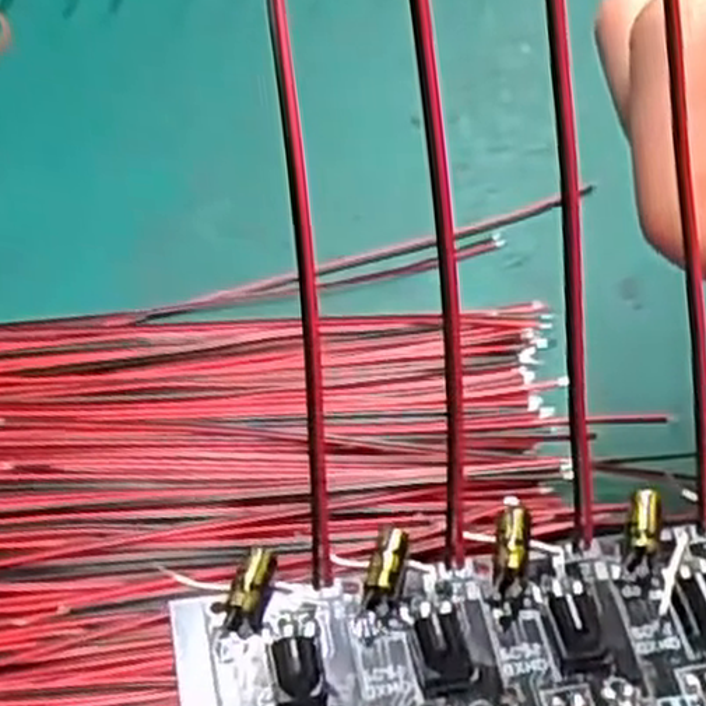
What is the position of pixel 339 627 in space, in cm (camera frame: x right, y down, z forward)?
(-0.2, 3.1, 12.1)

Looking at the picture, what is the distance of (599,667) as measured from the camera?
0.396 feet

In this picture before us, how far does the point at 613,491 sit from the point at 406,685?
93mm

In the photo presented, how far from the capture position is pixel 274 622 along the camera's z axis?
0.121m

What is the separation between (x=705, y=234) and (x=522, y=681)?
0.062 metres

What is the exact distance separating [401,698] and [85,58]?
23.5cm

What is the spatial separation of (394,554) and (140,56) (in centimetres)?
21.3

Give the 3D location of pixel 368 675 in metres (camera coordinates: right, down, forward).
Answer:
(0.002, 0.036, 0.118)

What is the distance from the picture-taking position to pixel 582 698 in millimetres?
119

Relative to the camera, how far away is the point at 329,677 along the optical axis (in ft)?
0.387

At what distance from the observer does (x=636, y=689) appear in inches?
4.70

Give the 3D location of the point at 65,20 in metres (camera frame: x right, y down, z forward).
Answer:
(-0.083, -0.096, 0.315)

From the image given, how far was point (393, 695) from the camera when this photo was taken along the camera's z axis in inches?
4.61

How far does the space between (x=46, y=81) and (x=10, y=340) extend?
3.85 inches

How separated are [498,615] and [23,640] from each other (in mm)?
99

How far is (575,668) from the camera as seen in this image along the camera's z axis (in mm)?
120

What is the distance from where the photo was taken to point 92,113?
28.4 cm

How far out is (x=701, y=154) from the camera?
14.2cm
